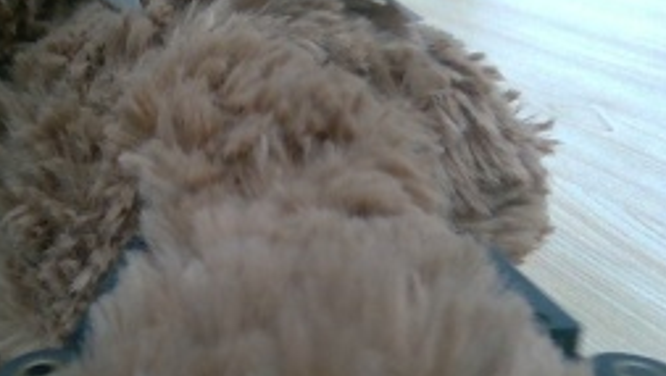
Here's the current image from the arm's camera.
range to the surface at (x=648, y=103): 31.3 cm
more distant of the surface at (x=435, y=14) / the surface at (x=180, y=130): the surface at (x=435, y=14)
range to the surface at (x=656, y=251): 23.3 cm
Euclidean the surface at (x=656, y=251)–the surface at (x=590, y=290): 3.6 cm
